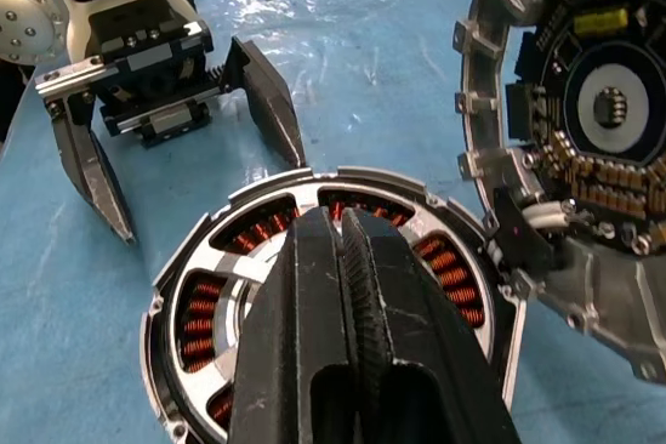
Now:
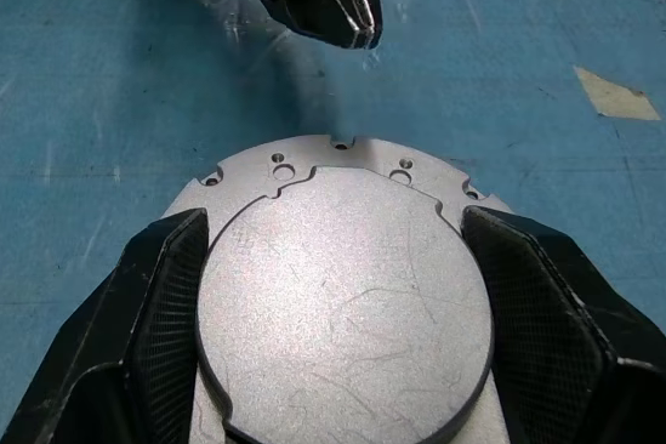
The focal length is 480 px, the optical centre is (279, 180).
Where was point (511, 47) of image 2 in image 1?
hidden
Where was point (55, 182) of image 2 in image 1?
[109, 274]
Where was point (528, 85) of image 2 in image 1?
hidden
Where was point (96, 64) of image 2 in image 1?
[130, 177]
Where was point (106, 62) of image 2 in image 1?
[137, 174]
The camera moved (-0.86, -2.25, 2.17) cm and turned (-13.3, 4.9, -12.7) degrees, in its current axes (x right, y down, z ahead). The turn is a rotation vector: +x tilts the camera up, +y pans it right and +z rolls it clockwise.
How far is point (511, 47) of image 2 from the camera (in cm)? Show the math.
In image 1: hidden, so can't triangulate
Depth: about 18.5 cm
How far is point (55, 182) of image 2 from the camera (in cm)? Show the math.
In image 1: (109, 274)
Lens distortion: small
Corrected for the turn = (109, 274) rotated by (13.3, -4.9, 12.7) degrees = (59, 118)
Disparity in y = 118 - 182 = -64 px
Pixels from centre = 118 - 180 = -62 px
Depth = (focal length * move down - pixels from centre * move ahead) / disparity = (480 * (-2.25) - (-62) * 2.17) / (-64) = (-1080 - (-134.54)) / (-64) = -945.46 / (-64) = 14.8 cm
